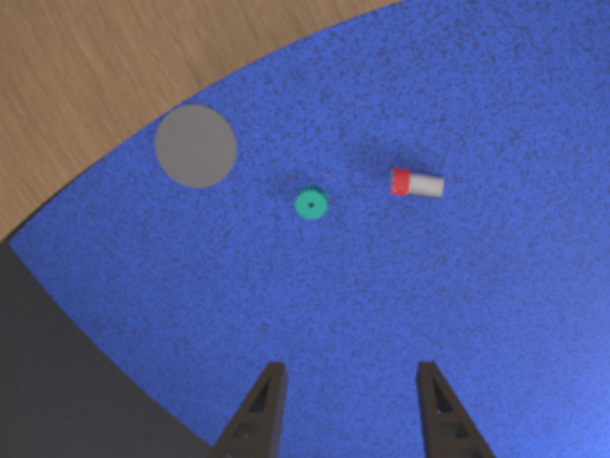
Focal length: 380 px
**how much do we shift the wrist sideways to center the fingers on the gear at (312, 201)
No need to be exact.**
0.05 m to the left

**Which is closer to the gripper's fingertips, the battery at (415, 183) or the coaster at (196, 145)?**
the battery

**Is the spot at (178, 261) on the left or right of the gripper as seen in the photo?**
left

